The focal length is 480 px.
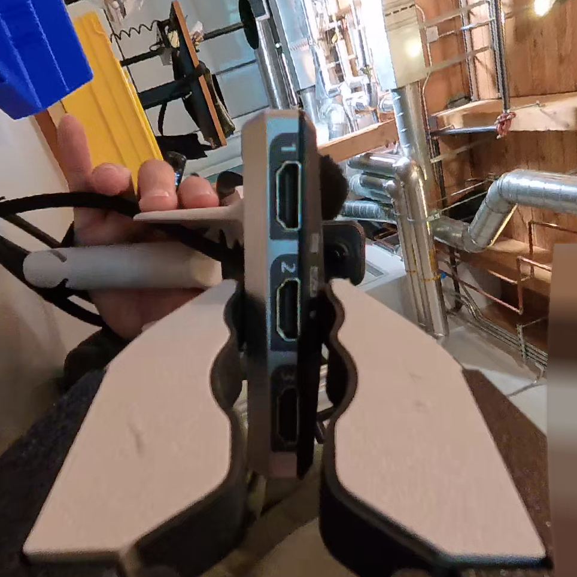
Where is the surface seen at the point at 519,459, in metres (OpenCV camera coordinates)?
(0.036, 0.027, 0.074)

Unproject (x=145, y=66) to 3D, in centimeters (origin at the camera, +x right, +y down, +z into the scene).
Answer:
(-145.6, -223.5, 514.6)

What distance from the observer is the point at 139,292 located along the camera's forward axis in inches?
10.64

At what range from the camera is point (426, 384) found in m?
0.09

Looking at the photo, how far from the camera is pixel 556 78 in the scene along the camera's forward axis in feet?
11.12

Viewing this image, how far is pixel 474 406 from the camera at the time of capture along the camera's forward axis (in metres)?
0.08

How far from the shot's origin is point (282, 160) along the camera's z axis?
11.5 centimetres

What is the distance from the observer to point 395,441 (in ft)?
0.25

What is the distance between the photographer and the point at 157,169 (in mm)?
238

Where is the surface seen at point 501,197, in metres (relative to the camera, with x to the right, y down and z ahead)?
(1.353, -0.551, 3.102)

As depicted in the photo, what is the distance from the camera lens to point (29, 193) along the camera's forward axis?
1.563ft

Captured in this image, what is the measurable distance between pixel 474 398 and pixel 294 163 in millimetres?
65

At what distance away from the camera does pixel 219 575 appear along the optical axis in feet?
1.08
